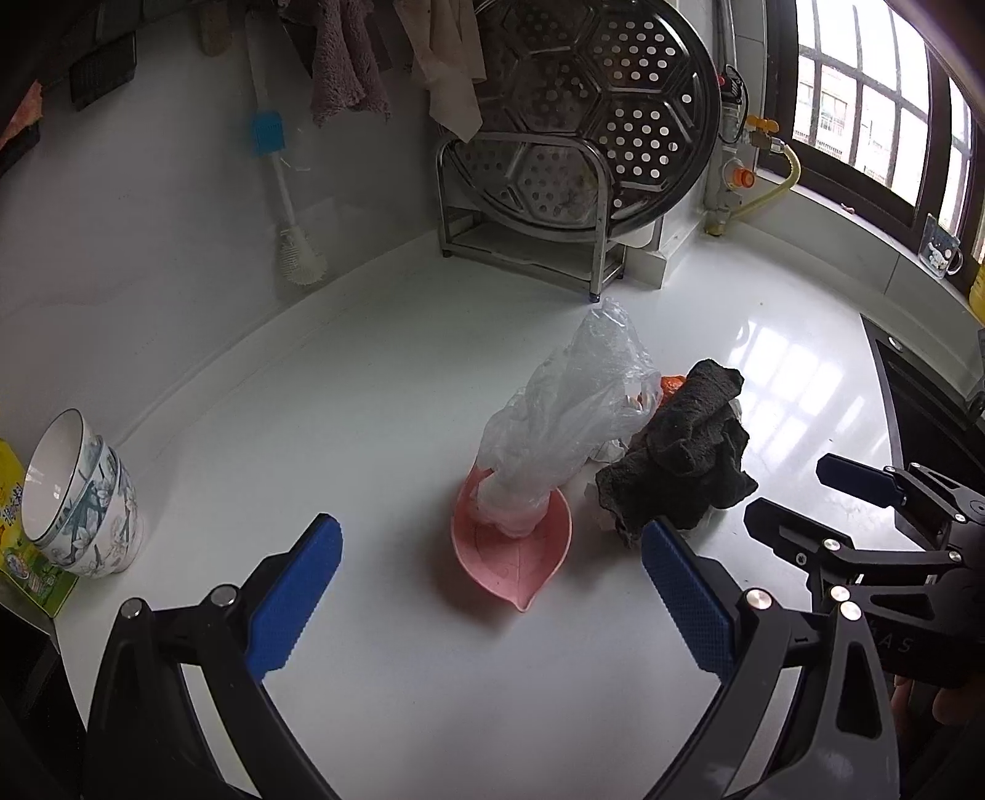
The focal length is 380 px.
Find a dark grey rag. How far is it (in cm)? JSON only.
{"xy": [684, 456], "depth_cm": 17.5}
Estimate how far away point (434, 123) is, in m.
0.349
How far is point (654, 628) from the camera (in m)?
0.166
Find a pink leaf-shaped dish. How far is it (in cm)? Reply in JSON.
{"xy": [511, 554], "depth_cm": 20.1}
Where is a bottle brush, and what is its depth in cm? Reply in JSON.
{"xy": [290, 204], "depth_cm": 27.5}
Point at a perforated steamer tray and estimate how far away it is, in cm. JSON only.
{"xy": [585, 124], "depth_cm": 26.6}
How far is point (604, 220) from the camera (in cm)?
30.5
